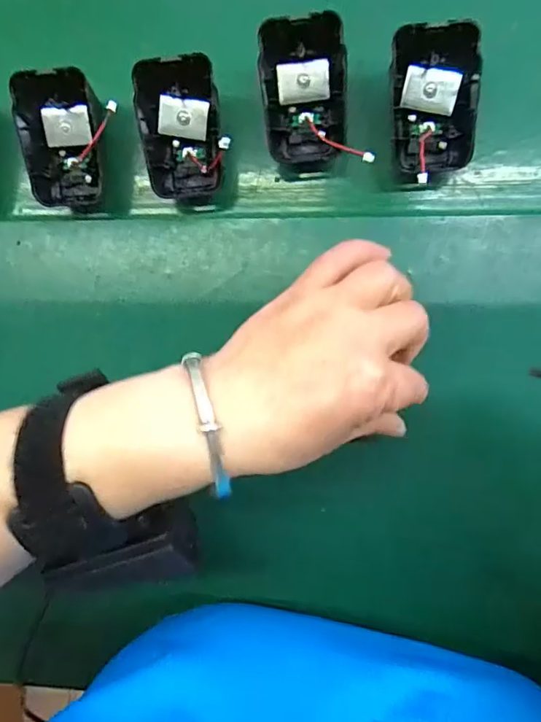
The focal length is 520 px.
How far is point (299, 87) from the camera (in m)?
0.270
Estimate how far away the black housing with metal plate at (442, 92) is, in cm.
27.2
